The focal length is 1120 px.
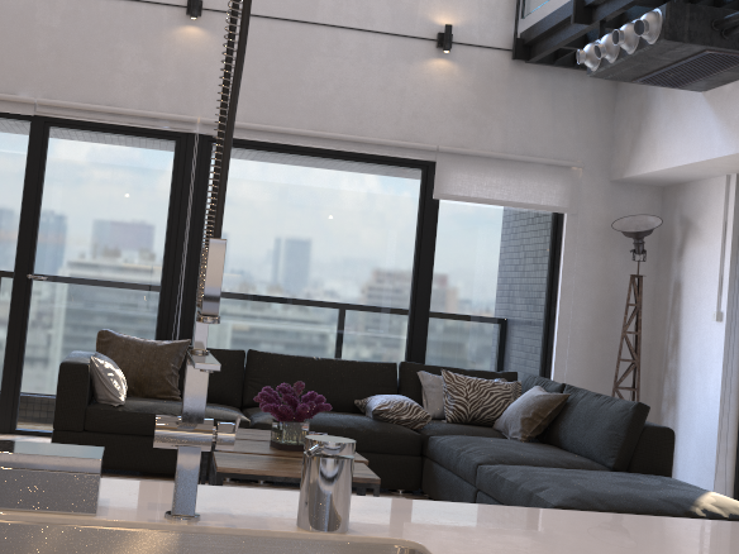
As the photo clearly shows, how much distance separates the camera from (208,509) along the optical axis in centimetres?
172

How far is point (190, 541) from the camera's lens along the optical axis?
159 centimetres

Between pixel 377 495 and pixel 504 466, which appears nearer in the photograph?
pixel 377 495

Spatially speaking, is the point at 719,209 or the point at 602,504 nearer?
the point at 602,504

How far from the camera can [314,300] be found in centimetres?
753

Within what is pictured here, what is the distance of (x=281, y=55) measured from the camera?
7.40m

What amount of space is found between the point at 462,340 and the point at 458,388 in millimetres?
979

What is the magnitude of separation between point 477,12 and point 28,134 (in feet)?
10.3

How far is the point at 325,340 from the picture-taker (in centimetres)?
754

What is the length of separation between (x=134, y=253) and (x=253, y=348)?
1.00 m

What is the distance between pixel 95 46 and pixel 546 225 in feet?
10.8

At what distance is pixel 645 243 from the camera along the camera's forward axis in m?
7.91

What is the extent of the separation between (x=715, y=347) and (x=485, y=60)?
2.43 meters

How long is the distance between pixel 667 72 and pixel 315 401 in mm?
2745

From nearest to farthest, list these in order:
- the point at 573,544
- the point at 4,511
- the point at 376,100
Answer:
1. the point at 4,511
2. the point at 573,544
3. the point at 376,100

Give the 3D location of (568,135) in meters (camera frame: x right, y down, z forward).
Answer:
(1.38, -0.98, 7.80)

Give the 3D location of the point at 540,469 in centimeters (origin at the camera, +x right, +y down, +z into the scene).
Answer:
(77, 87, 515)

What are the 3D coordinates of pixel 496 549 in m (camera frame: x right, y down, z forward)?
(0.18, 0.39, 1.64)

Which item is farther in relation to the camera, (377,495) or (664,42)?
(664,42)

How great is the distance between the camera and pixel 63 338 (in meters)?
7.20

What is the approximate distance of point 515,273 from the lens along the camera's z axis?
7.81 meters

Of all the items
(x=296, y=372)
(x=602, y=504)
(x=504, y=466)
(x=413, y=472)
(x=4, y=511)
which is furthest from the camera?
(x=296, y=372)

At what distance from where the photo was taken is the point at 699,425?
7157 mm
